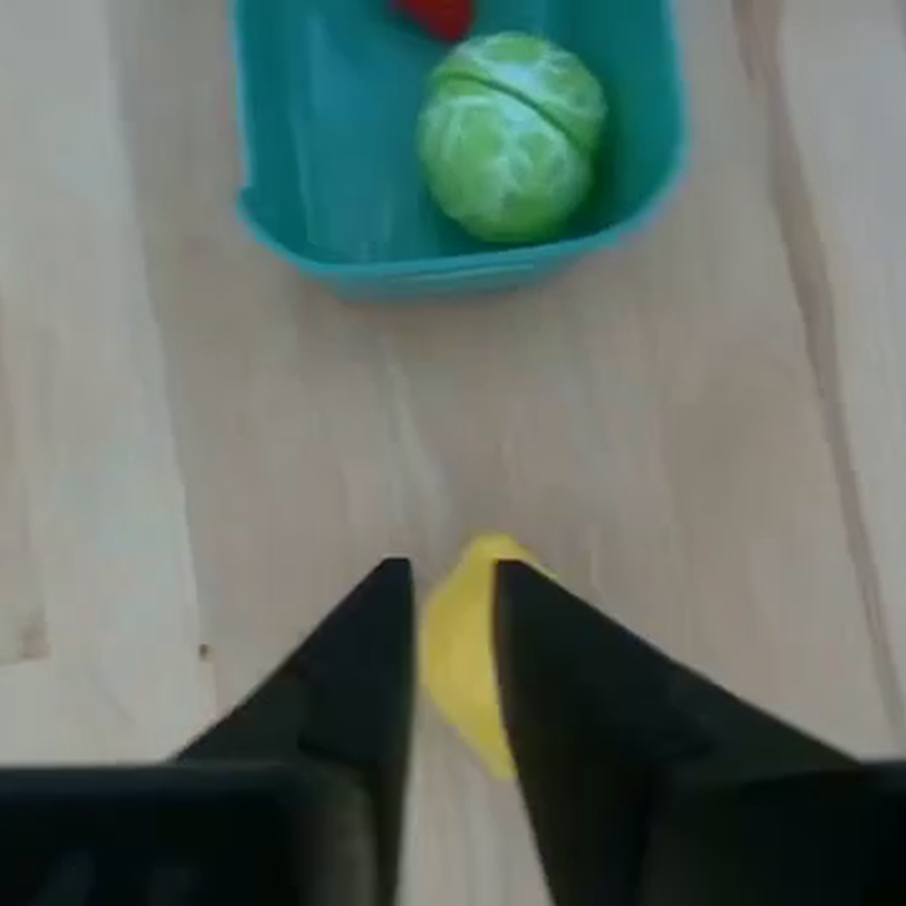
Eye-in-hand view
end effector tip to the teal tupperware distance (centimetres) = 19.6
